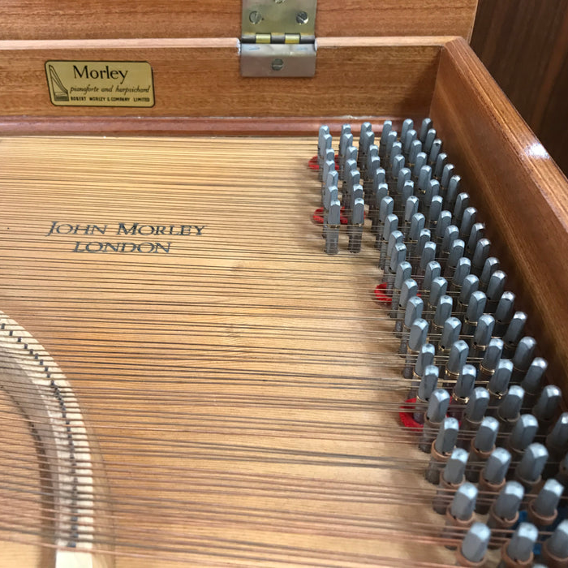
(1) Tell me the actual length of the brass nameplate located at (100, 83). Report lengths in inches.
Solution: 2.3 inches
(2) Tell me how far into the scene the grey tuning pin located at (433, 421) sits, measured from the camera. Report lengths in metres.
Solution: 0.341 metres
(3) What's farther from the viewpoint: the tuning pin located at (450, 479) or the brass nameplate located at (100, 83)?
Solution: the brass nameplate
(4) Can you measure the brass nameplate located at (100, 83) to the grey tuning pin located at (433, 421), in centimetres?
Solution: 29.1 centimetres
